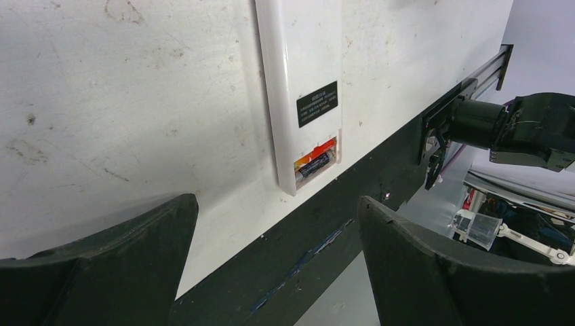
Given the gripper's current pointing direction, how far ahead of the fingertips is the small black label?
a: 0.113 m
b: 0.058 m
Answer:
b
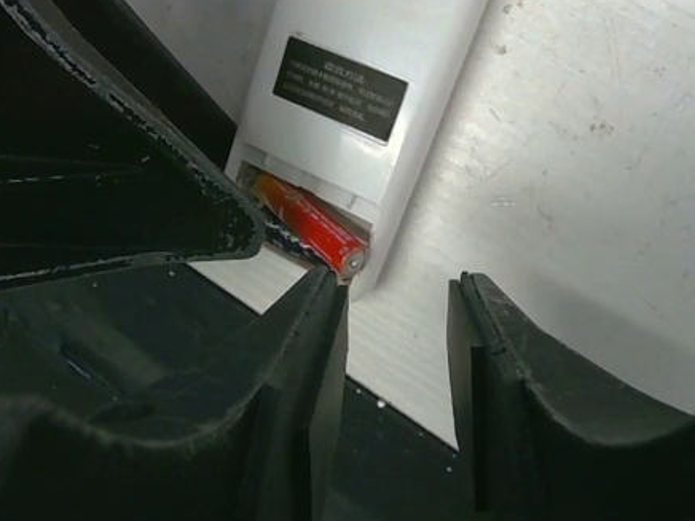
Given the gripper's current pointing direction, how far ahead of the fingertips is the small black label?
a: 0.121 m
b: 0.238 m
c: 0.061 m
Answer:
c
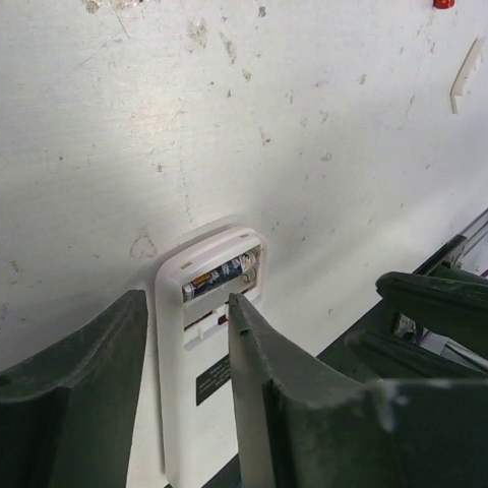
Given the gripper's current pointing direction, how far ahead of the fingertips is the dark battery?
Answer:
0.020 m
